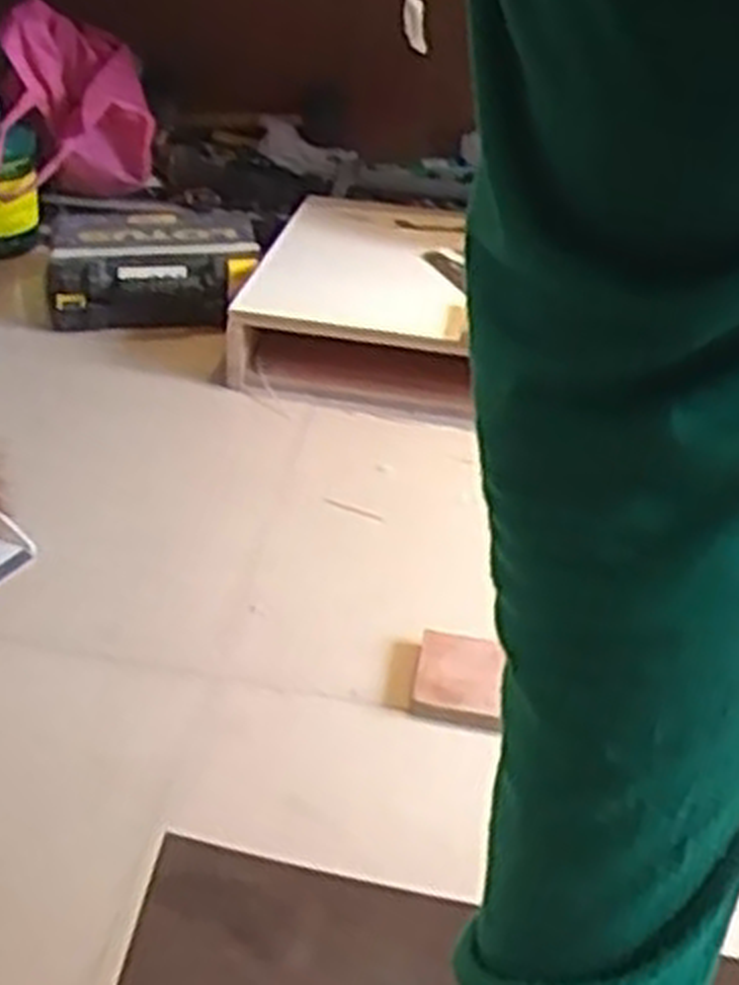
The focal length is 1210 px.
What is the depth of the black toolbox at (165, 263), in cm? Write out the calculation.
Edge pixels: (45, 270), (256, 266)
Actual span ≈ 33.0 cm
Apparent span = sqrt((256 - 45)^2 + (270 - 266)^2) = 211 px
Depth = focal length * actual span / apparent span = 1210 * 33.0 / 211 = 189.2 cm
